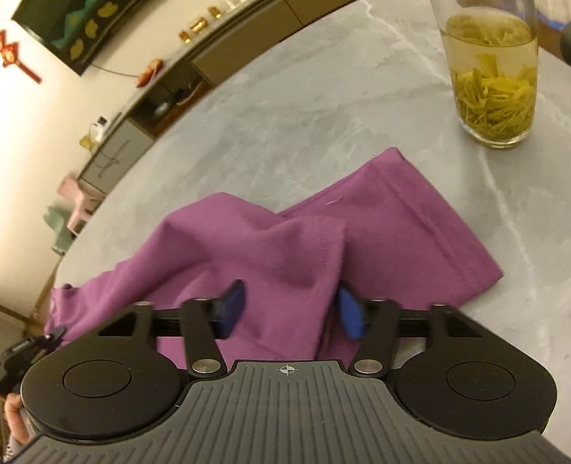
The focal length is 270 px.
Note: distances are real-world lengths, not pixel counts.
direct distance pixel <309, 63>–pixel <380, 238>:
26.8 cm
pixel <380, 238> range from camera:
16.1 cm
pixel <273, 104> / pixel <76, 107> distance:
205.5 cm
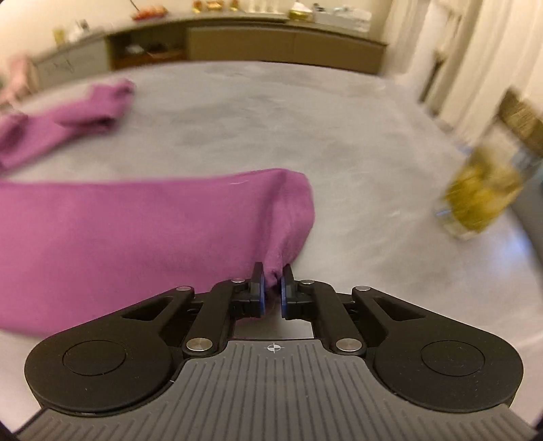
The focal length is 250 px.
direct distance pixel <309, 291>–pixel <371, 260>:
11.9 cm
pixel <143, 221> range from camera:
18.1 cm
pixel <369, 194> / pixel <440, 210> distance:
8.7 cm
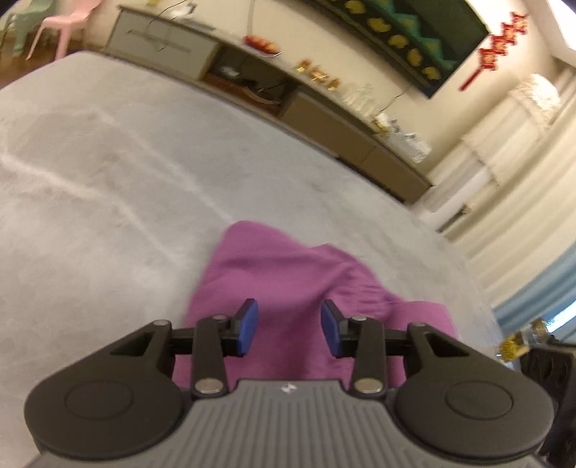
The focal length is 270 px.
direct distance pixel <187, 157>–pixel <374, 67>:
176.3 cm
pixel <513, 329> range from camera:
133.4 cm
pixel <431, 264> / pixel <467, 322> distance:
16.1 cm
